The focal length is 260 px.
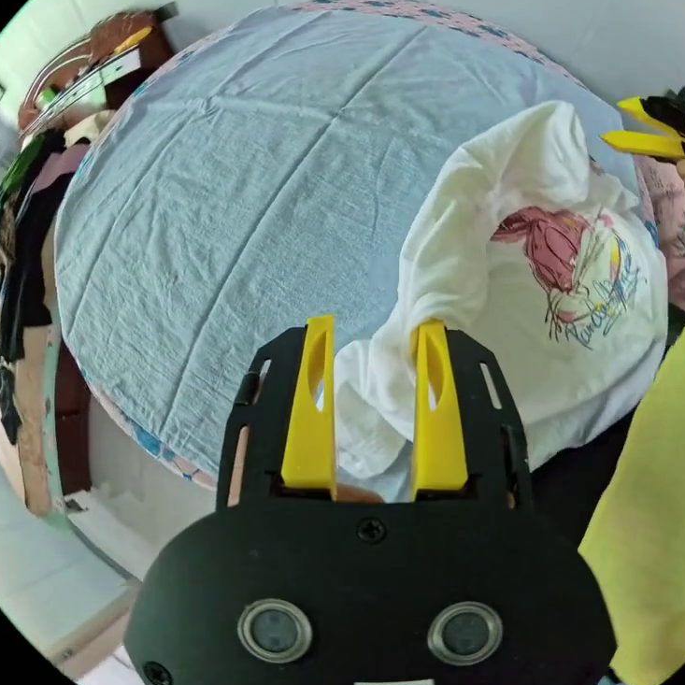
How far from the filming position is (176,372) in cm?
35.3

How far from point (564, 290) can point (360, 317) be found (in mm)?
313

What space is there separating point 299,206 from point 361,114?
0.767ft

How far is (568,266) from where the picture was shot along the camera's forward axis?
295mm

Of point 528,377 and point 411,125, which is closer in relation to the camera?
point 528,377

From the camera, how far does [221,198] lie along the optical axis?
0.378 metres

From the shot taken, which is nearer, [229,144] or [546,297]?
[546,297]

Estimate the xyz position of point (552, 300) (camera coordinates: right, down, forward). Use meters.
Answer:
(0.306, -0.058, 0.303)

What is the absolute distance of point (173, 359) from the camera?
356mm

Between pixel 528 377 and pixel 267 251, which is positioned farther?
pixel 267 251

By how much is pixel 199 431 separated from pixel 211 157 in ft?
1.565

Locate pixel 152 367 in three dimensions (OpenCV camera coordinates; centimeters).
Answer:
(-30.0, 4.3, 35.8)

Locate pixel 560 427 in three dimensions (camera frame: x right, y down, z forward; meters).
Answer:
(0.303, 0.128, 0.281)

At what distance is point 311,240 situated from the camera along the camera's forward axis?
353 millimetres

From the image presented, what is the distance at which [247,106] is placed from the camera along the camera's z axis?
1.325 feet

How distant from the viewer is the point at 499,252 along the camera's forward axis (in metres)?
0.318

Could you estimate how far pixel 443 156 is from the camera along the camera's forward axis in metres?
0.348

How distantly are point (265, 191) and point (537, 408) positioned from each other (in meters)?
0.513

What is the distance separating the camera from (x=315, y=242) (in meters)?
0.352

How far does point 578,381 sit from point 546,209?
0.267m

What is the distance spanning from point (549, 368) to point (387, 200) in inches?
13.25
